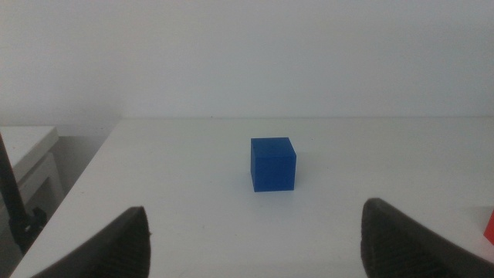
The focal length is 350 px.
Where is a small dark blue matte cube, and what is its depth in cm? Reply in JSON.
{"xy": [273, 164], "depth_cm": 41.6}
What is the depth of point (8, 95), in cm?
63.0
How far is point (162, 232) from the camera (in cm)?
37.3
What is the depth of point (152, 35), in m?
0.583
